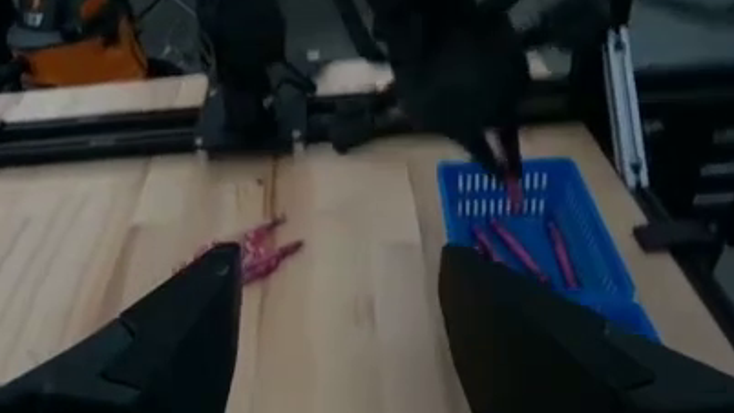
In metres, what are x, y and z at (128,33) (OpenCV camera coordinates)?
(-0.902, -0.653, 2.112)

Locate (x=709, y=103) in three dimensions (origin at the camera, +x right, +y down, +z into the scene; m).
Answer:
(0.347, -0.107, 0.644)

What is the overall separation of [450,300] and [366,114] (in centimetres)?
55.7

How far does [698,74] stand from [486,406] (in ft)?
2.301

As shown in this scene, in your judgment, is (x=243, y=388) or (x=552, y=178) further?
(x=552, y=178)

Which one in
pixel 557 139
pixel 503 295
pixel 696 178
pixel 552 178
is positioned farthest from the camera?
pixel 696 178

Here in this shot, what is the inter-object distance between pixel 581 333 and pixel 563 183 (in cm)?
46.7

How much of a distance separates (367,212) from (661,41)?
2.283 meters

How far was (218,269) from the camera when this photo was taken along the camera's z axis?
89 millimetres

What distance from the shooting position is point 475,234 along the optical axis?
52.4 centimetres

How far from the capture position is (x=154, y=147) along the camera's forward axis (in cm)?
64.7

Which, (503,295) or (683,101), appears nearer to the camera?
(503,295)

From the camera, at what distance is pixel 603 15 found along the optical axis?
0.346 metres

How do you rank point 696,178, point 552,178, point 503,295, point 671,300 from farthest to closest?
point 696,178 > point 552,178 > point 671,300 > point 503,295

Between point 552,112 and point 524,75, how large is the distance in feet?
1.015

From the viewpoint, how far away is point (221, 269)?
0.089m

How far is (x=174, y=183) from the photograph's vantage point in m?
0.609

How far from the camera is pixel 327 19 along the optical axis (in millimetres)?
2783

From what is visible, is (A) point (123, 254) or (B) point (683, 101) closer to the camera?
(A) point (123, 254)

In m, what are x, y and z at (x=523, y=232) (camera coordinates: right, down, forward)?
(0.131, 0.022, 0.530)

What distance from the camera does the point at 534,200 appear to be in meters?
0.538

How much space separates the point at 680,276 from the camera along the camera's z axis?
49.2 centimetres

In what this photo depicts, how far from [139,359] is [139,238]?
1.710 feet
